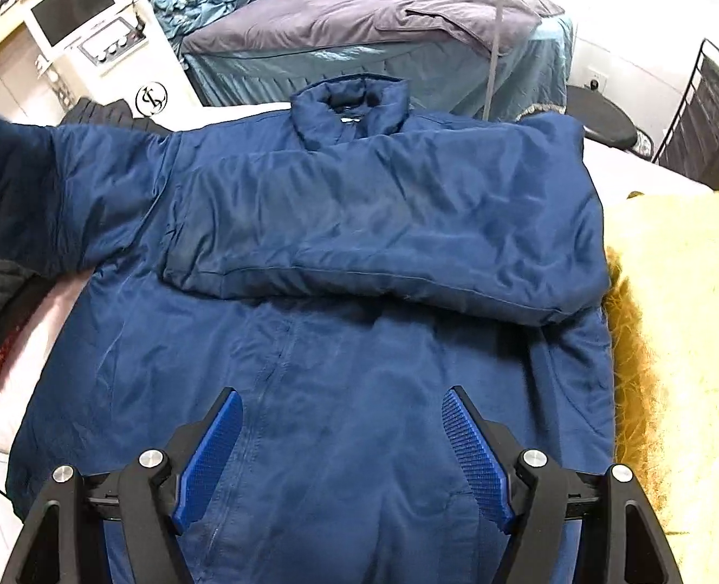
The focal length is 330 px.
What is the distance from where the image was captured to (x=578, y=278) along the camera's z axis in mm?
190

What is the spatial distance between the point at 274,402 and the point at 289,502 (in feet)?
0.256

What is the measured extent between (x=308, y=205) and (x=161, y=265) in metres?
0.171

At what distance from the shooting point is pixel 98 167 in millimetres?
294

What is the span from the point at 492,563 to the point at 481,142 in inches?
13.04

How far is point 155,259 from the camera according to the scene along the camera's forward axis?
320mm

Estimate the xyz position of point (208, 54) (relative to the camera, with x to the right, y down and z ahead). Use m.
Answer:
(-0.683, -1.132, 1.158)

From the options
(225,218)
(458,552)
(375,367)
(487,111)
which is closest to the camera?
(458,552)

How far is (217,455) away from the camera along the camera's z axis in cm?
8.1

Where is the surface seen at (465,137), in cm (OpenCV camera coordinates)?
(10.0, -14.3, 27.7)

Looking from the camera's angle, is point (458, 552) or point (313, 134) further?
point (313, 134)

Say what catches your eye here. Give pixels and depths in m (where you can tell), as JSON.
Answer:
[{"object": "pale pink bed cover", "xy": [44, 331]}, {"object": "fuzzy yellow blanket", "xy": [684, 331]}, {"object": "big navy-blue padded jacket", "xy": [331, 288], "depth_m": 0.262}]

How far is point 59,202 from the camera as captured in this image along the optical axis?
0.269 metres

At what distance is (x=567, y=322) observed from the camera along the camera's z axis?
0.666 ft

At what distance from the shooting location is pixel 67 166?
0.268 m

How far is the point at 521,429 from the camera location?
0.202 m

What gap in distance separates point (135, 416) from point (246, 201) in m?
0.236
